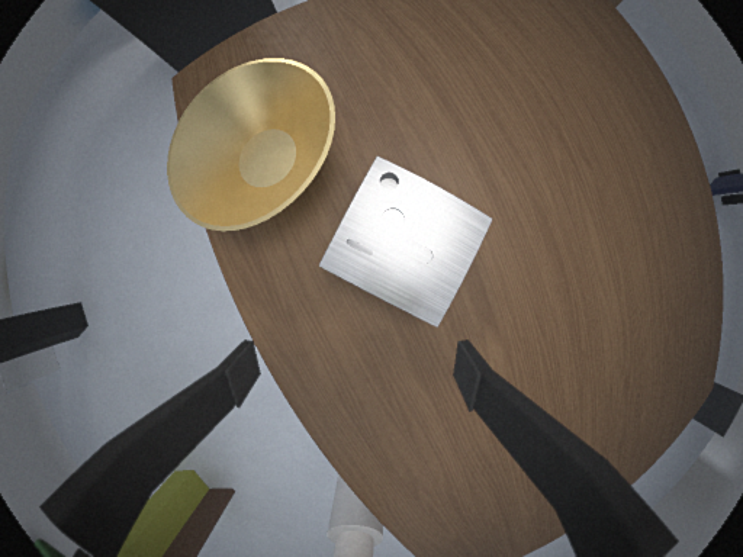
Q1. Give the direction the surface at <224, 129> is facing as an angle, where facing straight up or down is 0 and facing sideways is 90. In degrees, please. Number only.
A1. 52

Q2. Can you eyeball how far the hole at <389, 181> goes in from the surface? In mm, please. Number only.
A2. 17

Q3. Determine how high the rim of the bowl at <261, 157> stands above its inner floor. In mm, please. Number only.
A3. 64

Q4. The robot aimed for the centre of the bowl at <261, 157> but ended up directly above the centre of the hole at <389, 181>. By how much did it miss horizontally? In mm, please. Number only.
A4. 137

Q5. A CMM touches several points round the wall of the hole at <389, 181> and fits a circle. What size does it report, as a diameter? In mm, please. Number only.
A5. 15

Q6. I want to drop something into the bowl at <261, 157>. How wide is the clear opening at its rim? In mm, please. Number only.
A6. 163

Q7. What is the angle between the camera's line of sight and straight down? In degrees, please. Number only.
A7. 5

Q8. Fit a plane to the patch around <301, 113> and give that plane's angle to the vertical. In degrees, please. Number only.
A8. 37

